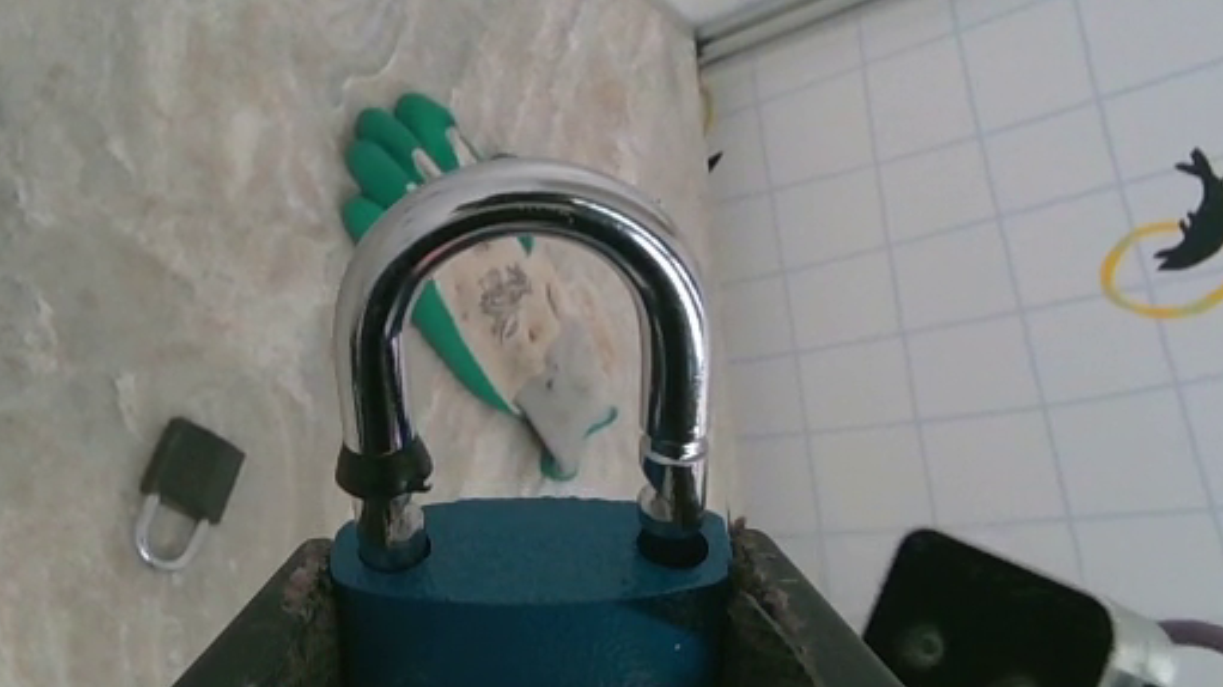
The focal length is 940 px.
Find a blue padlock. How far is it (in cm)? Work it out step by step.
Pixel: (530, 642)
Endpoints: (355, 496), (704, 496)
Span in pixels = 704 - 355 = 349 px
Physical span ≈ 3.2 cm
Depth = focal length * physical span / span in pixels = 940 * 3.2 / 349 = 8.6 cm
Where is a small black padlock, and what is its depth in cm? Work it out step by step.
Pixel: (195, 465)
Endpoints: (151, 563), (211, 432)
Span in pixels = sqrt((211 - 151)^2 + (563 - 432)^2) = 144 px
Physical span ≈ 4.8 cm
Depth = focal length * physical span / span in pixels = 940 * 4.8 / 144 = 31.3 cm
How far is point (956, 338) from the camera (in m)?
0.706
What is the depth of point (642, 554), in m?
0.090
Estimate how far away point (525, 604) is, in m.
0.082
